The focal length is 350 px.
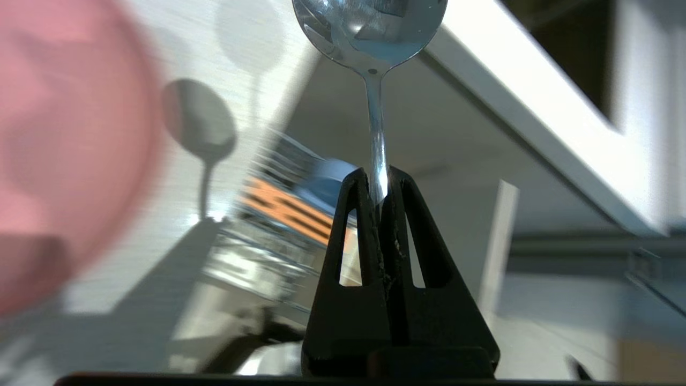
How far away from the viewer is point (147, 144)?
21.7 cm

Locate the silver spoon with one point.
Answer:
(370, 31)

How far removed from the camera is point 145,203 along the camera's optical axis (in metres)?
0.212

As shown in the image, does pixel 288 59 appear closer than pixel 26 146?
No

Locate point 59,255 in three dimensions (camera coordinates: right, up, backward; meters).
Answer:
(-0.155, -0.032, -0.190)

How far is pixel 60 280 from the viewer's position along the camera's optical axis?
188mm

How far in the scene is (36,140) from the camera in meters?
0.194

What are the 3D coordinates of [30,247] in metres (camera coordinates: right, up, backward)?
(-0.167, -0.027, -0.185)

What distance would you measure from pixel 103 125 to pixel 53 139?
2.5cm

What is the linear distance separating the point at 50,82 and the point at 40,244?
93mm

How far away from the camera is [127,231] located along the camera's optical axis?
206 mm

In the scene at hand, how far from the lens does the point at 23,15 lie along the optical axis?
0.648 feet

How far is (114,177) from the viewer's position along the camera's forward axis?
0.679 feet

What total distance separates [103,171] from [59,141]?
0.027 m

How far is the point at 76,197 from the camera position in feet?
0.648

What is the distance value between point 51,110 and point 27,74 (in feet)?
0.075
